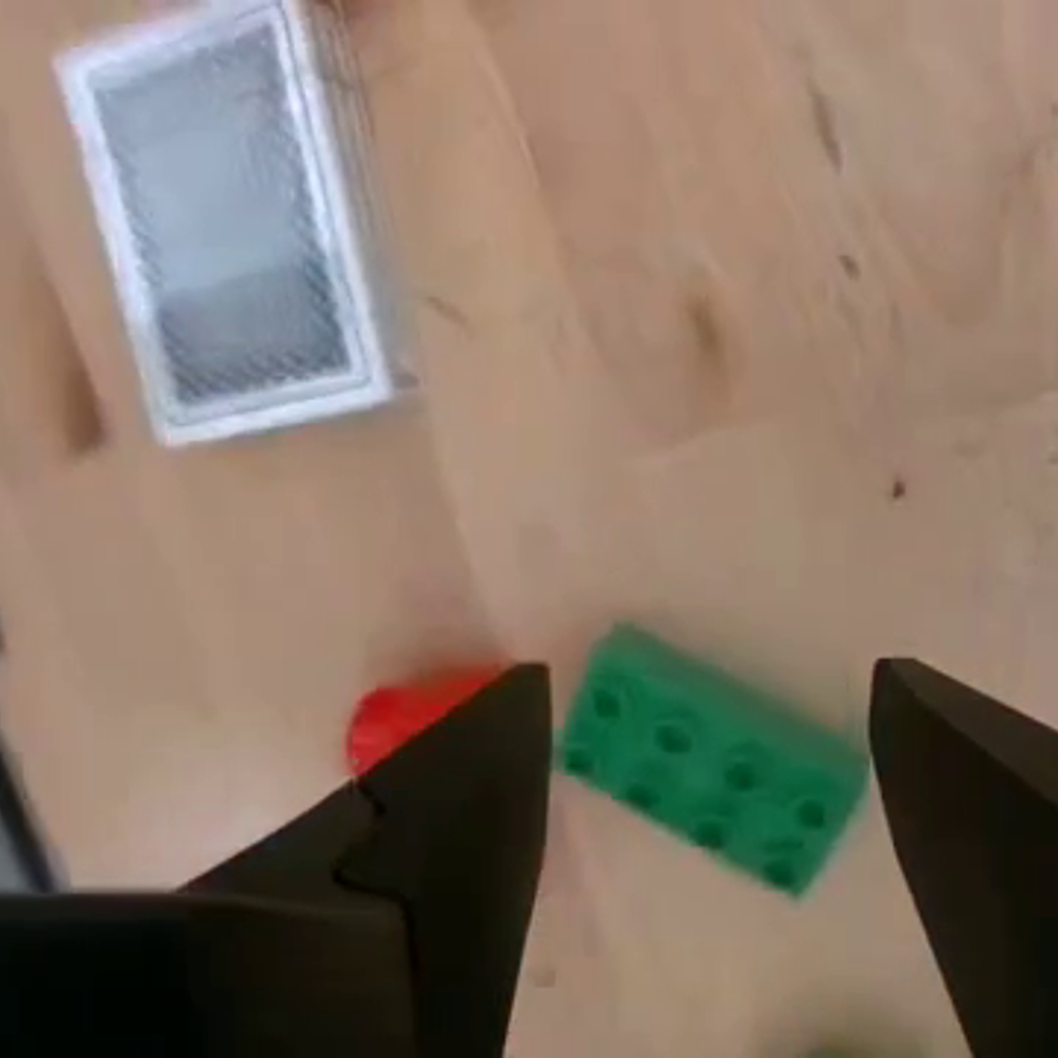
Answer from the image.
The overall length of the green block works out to 2.5 inches.
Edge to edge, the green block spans 1.5 inches.
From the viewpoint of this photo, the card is 8.4 inches away.
